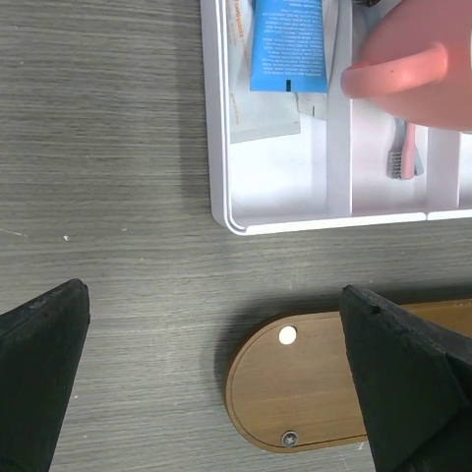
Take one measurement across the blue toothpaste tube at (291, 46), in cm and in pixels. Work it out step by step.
Actual size ≈ 4.0 cm
Opposite edges: (253, 46), (324, 46)
Apparent size = 324 - 253 = 71 px
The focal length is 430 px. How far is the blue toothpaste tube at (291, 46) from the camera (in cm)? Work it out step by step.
Depth = focal length × actual size / apparent size = 430 × 4.0 / 71 = 24.2 cm
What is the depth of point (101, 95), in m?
0.26
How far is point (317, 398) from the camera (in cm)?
29.2
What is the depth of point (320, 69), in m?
0.24
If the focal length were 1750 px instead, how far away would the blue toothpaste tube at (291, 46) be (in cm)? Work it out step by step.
Depth = focal length × actual size / apparent size = 1750 × 4.0 / 71 = 98.6 cm
